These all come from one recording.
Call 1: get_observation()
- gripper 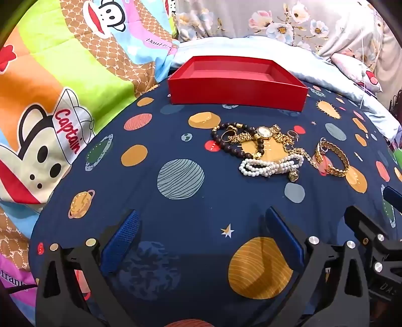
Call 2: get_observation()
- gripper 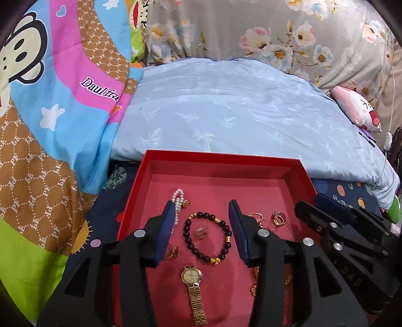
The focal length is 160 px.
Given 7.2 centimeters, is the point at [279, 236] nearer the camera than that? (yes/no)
no
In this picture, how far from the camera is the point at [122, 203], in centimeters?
about 19.9 centimeters
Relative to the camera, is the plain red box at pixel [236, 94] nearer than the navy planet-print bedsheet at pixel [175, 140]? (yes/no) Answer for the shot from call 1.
no
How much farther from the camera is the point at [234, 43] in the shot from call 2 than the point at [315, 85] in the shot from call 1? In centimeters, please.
33.6 centimeters
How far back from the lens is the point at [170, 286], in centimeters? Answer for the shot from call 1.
about 8.4 centimeters
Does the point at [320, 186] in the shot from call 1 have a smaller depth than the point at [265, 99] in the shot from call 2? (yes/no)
yes
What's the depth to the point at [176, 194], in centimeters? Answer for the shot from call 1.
about 13.9 centimeters
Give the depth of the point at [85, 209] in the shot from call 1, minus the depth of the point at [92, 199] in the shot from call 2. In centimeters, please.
-7.2 centimeters
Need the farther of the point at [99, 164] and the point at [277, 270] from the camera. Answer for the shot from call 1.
the point at [99, 164]
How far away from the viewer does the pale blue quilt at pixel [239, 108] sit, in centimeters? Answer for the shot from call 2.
about 35.4 centimeters
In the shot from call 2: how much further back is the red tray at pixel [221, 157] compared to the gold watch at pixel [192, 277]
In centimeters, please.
about 8.0 centimeters
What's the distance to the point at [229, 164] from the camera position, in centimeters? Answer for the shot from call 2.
about 21.9 centimeters
